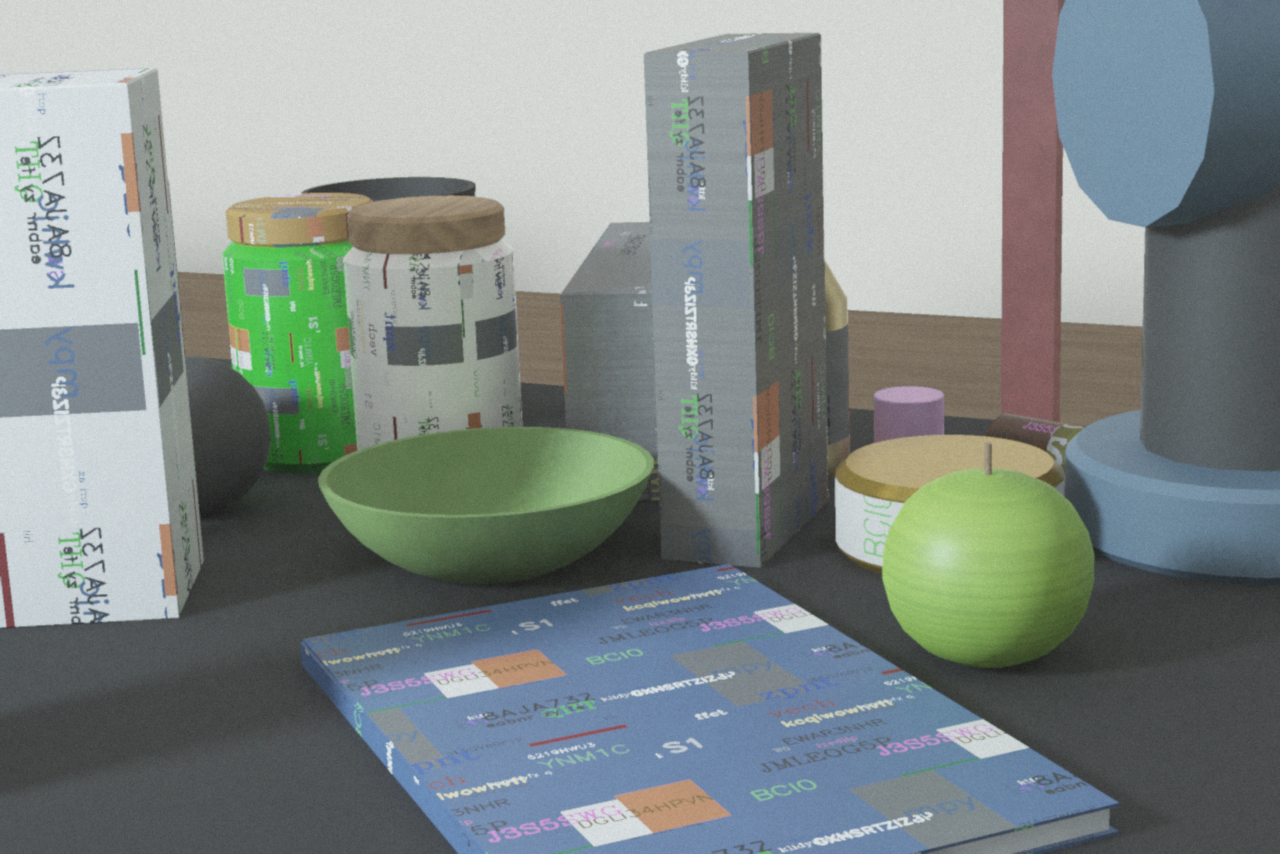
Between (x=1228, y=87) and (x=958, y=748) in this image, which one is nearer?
(x=958, y=748)

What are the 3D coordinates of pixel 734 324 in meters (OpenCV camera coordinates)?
(0.034, -0.037, 0.759)

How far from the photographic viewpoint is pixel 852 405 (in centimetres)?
458.0

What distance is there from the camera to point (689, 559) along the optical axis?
78.9 cm

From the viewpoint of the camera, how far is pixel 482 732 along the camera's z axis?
61.4 centimetres

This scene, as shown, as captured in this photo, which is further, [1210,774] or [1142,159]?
[1142,159]

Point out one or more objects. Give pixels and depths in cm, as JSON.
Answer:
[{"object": "box", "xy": [737, 292], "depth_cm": 75.6}, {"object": "jar", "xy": [294, 321], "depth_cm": 91.2}]

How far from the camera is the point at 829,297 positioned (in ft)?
2.886

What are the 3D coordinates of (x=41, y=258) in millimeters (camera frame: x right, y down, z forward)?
(-204, -57, 715)

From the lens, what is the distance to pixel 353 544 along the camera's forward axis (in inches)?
32.64

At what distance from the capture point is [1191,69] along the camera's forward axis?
70.5 centimetres

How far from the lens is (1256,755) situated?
0.600 meters

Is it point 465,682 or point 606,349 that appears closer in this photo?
point 465,682

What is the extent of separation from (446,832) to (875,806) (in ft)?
0.378

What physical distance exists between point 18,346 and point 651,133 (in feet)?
0.766

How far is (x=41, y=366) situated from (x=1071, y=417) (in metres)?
3.849

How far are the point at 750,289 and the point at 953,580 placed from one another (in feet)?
0.512

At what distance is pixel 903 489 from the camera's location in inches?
29.66
